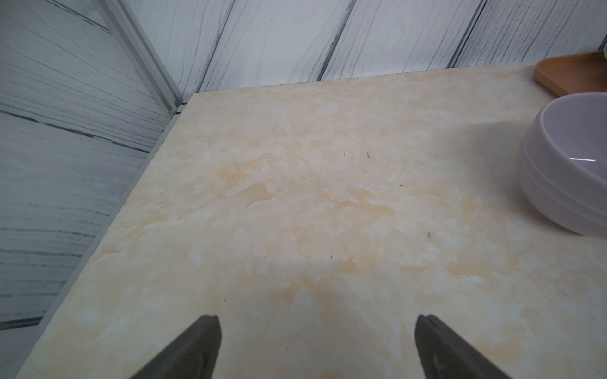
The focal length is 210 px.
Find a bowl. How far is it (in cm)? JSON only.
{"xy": [561, 165], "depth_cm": 13.7}
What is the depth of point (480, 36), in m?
0.323
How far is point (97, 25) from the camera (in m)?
0.294
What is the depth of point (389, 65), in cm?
35.2
